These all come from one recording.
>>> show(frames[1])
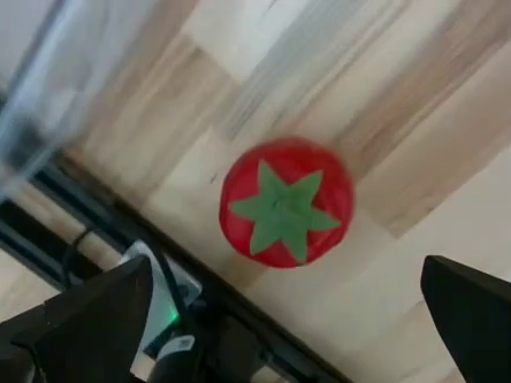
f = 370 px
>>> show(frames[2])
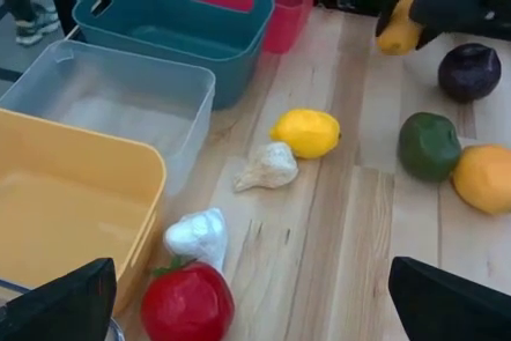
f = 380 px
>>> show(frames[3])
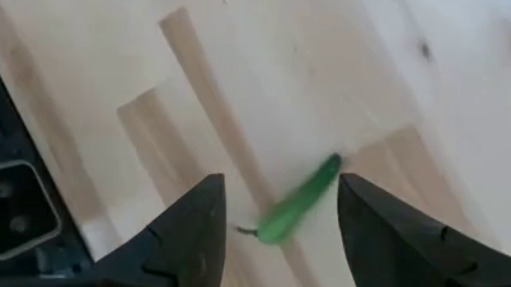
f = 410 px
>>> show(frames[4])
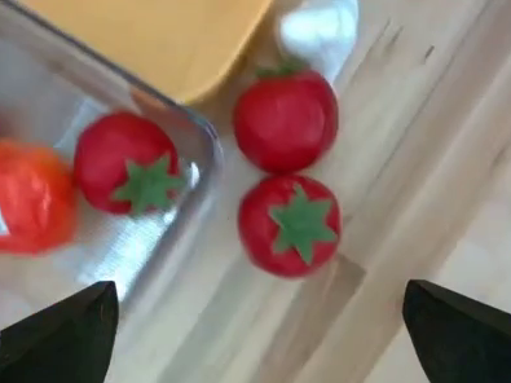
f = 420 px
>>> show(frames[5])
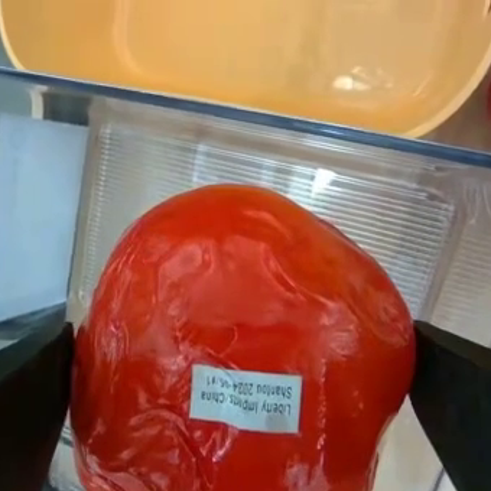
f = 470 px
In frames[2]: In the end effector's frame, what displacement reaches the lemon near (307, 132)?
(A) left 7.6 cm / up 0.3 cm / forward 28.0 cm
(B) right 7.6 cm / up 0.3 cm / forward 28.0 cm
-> (B) right 7.6 cm / up 0.3 cm / forward 28.0 cm
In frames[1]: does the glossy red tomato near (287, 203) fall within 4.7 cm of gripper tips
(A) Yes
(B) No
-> (B) No
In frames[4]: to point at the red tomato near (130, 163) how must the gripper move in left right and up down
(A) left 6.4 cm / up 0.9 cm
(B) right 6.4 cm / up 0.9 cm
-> (A) left 6.4 cm / up 0.9 cm
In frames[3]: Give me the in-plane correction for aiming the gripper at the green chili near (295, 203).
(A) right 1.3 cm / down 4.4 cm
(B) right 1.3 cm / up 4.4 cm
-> (A) right 1.3 cm / down 4.4 cm
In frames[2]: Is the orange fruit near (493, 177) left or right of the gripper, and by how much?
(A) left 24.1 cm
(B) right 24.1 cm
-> (B) right 24.1 cm
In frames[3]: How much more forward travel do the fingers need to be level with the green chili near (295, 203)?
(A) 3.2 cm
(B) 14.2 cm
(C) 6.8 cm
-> (C) 6.8 cm
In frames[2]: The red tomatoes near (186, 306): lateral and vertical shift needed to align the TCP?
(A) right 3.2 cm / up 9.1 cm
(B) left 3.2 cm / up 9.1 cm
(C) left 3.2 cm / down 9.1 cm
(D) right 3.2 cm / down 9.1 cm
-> (C) left 3.2 cm / down 9.1 cm
